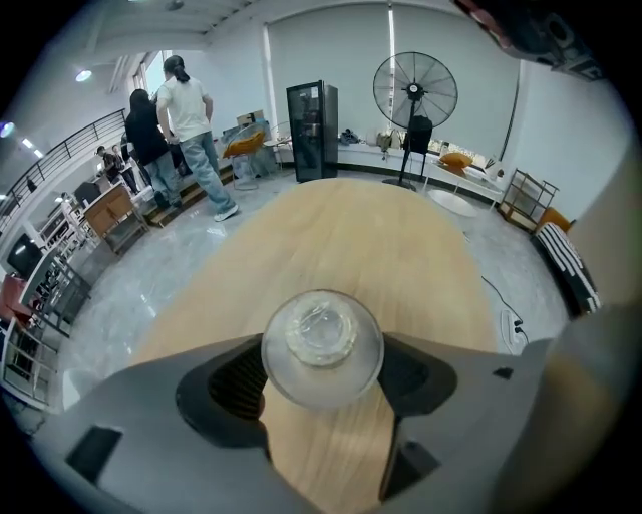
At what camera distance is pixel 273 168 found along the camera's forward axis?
233.9 cm

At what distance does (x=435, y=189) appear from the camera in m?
1.734

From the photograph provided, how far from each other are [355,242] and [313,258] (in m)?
0.088

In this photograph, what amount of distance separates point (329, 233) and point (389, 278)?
0.480ft

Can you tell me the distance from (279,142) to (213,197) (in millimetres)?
1392

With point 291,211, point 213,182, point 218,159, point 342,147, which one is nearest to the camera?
point 291,211

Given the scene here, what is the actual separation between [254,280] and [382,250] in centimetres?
22.9

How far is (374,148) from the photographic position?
1794 mm

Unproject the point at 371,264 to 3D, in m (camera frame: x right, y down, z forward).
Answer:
(0.085, 0.012, 0.245)

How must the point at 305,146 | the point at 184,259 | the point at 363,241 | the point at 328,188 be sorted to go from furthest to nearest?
the point at 305,146 > the point at 184,259 > the point at 328,188 > the point at 363,241

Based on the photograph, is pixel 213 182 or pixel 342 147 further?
pixel 342 147

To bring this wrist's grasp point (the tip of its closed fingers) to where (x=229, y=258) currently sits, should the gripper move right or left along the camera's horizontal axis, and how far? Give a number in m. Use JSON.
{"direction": "left", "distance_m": 0.185}

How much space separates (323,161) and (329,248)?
1.600 m

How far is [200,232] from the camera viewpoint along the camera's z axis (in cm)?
121.8

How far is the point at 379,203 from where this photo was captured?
392mm

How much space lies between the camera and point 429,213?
1.176ft

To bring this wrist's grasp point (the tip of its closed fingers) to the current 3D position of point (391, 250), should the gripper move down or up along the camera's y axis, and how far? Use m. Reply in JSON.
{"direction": "up", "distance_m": 0.067}

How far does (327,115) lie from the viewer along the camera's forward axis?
120.9cm

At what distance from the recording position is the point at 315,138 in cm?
133.4

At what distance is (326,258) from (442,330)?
0.207 m

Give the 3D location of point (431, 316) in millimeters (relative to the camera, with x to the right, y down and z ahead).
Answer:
(154, 82, 175)

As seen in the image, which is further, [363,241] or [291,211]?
[291,211]

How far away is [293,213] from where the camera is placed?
14.51 inches

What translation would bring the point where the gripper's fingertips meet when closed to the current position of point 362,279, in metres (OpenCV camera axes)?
(0.056, -0.020, 0.115)

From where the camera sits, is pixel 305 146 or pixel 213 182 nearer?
pixel 213 182

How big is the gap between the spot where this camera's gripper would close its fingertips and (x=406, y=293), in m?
0.152

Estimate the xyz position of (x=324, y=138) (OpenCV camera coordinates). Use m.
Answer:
(0.042, -1.230, 1.323)
